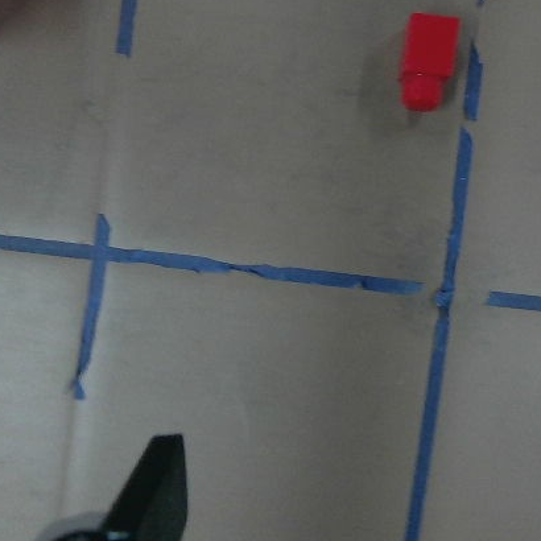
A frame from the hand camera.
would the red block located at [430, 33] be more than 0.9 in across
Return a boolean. True
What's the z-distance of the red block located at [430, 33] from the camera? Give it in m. Around 0.386 m
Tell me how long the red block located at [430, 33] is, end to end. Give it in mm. Around 60 mm
